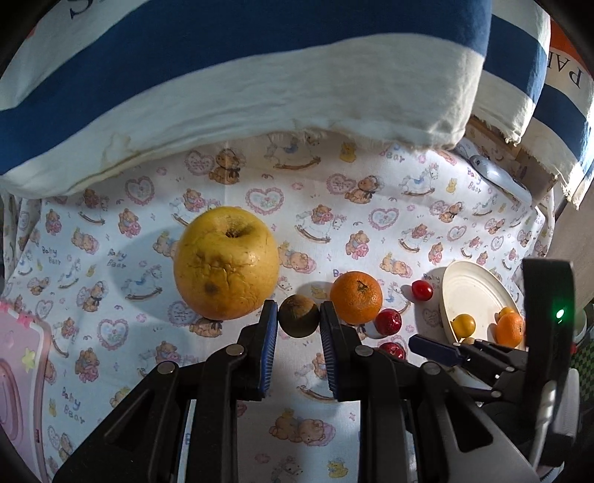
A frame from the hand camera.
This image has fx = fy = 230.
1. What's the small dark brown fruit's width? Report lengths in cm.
About 2.4 centimeters
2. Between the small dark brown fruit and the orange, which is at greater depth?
The orange
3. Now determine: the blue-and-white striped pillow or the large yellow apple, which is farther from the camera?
The large yellow apple
